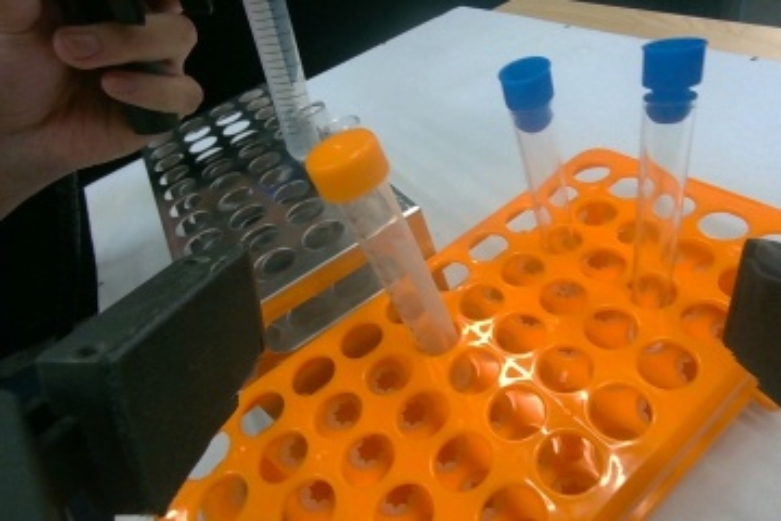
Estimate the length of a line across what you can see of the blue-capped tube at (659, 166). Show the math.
Real size ≈ 8.8 cm
Opposite edges: (643, 304), (675, 39)
Size in the image = √((675 - 643)² + (304 - 39)²) = 267 px
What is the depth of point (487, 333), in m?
0.175
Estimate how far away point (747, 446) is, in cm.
17.1
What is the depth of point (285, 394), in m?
0.176
